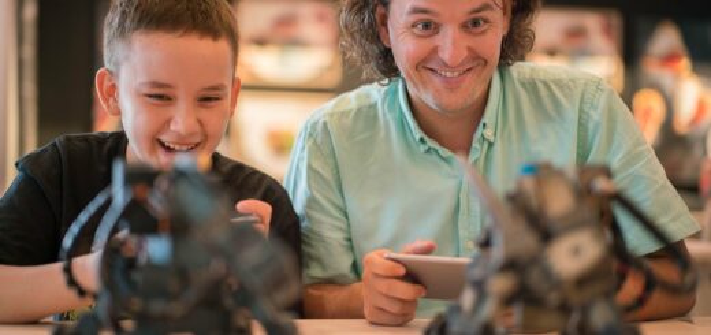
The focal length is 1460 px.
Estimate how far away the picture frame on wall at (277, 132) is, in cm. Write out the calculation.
Edges: (323, 92), (279, 181)
Real size ≈ 24.1 cm
Size in pixels = √((323 − 279)² + (181 − 92)²) = 99 px
Distance from the camera = focal length × real size ÷ size in pixels = 1460 × 24.1 ÷ 99 = 355.4 cm
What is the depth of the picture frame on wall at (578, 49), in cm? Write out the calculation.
Edges: (527, 57), (622, 57)
Real size ≈ 24.9 cm
Size in pixels = 622 − 527 = 95 px
Distance from the camera = focal length × real size ÷ size in pixels = 1460 × 24.9 ÷ 95 = 382.7 cm
